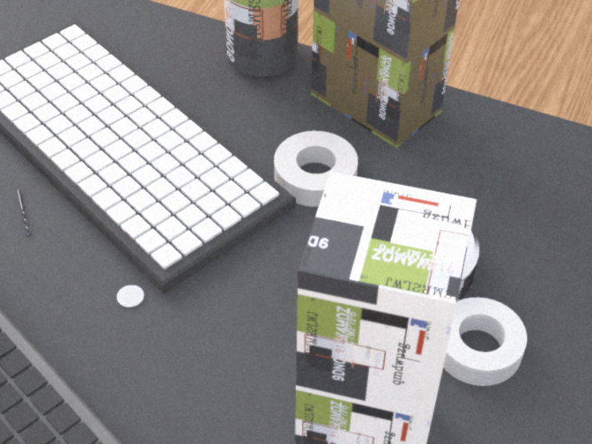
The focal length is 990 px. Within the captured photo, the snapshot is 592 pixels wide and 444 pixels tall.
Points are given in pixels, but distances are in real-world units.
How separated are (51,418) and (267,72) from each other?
374 mm

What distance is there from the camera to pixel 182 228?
74.1 cm

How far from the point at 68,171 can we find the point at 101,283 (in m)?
0.106

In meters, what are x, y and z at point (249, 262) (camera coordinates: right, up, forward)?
(-0.035, -0.030, 0.742)

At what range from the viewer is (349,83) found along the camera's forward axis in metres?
0.820

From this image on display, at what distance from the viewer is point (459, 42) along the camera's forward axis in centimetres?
200.3

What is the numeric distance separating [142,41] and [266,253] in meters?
0.280

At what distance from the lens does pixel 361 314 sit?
488 mm

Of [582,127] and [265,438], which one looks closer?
[265,438]

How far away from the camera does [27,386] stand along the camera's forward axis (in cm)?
64.9

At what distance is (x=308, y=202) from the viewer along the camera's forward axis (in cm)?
77.7

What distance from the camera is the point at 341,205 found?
1.648 feet

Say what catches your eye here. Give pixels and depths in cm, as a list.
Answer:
- box [376, 310]: 48.3 cm
- keyboard [125, 153]: 79.4 cm

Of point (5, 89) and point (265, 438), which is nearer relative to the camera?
point (265, 438)

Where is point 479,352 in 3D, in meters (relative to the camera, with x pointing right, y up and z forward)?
(0.124, -0.088, 0.667)

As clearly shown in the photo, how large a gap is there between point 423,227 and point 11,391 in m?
0.313

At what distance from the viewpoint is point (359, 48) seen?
2.576ft
